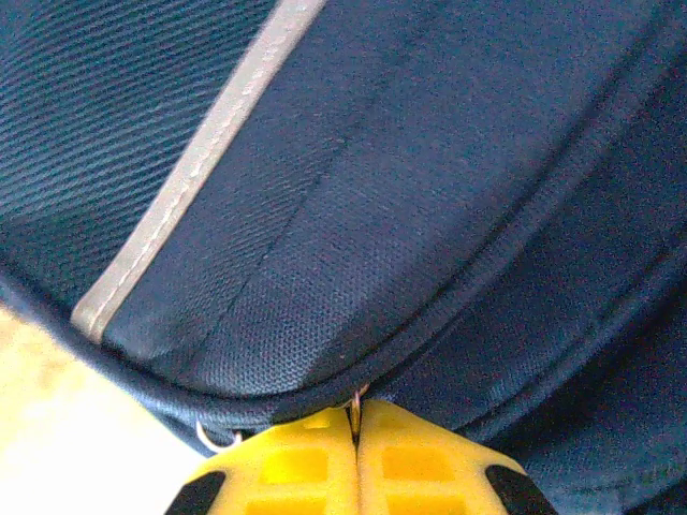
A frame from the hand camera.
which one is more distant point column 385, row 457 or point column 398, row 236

Point column 398, row 236 is further.

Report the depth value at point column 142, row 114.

The depth is 103 mm.

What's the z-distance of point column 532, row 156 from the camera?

88 mm from the camera.

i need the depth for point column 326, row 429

76 mm from the camera.

